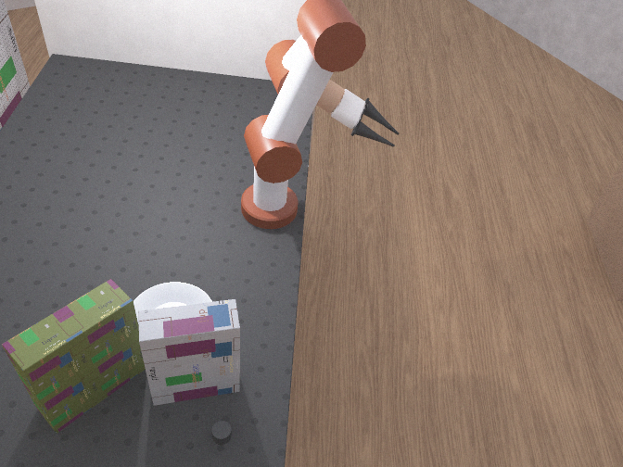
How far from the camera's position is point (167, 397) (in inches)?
40.71

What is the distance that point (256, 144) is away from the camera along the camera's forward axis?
4.016 ft

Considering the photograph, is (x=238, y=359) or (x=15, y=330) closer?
(x=238, y=359)

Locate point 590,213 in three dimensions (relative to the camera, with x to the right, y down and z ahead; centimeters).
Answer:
(119.4, -8.5, 243.2)

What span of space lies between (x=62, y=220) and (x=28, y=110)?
42.7 cm

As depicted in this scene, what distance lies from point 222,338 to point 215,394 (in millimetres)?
183

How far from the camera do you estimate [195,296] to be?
1.196 m

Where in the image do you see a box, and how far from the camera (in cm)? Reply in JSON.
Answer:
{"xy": [79, 354], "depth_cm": 91.8}

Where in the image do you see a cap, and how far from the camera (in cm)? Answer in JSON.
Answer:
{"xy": [222, 433], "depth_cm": 99.8}

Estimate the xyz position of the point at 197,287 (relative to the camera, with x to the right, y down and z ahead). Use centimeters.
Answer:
(-23.4, 11.1, 120.1)

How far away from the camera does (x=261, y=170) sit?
122.8cm

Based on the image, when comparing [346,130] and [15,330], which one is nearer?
[15,330]

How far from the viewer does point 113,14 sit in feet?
5.420

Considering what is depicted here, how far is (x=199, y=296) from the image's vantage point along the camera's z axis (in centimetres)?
119.4

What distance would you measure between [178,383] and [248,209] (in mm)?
469

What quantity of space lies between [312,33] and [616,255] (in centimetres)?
170.7

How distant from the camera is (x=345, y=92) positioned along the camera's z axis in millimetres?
1316

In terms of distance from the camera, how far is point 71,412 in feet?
3.269

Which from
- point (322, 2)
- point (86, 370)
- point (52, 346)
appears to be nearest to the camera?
point (52, 346)
